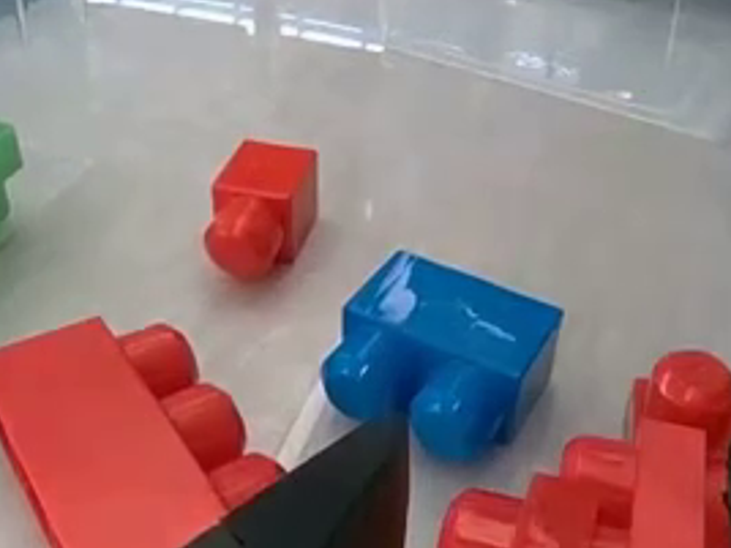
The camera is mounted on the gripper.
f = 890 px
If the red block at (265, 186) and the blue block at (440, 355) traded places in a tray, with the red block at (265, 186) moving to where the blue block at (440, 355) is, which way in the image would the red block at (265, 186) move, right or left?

right

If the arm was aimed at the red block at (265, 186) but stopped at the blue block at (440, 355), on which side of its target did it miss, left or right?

right

